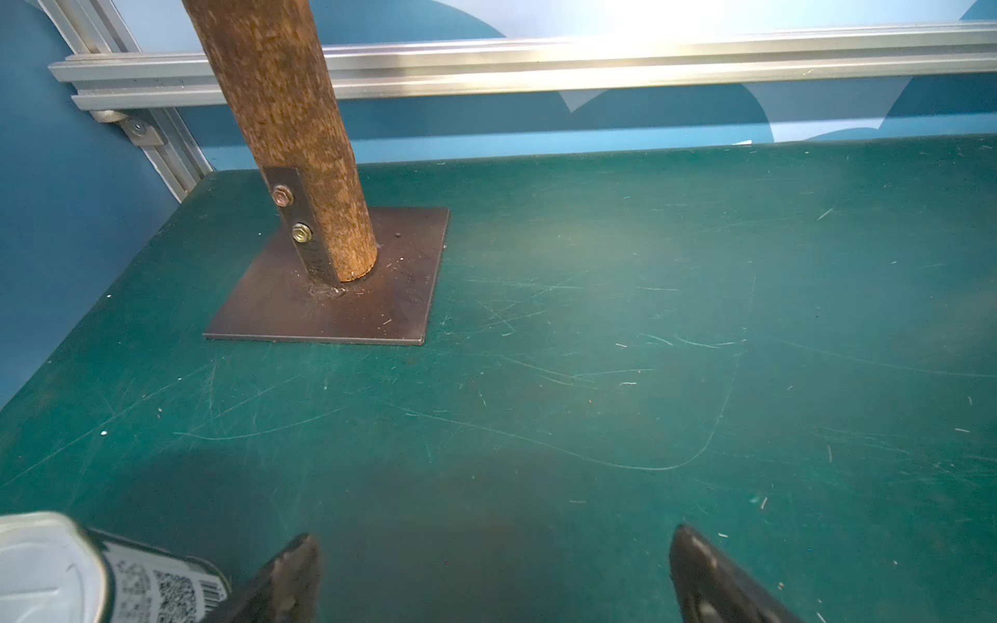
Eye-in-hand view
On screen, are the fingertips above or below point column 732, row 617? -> The fingertips appear above point column 732, row 617 in the image.
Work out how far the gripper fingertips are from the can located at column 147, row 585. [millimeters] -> It measures 110 mm.
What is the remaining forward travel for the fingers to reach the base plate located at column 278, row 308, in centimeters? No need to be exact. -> The base plate located at column 278, row 308: 16 cm.
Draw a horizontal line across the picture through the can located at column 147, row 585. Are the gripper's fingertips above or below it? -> The gripper's fingertips appear above the can located at column 147, row 585 in the picture.
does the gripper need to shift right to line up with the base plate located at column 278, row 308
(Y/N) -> N.
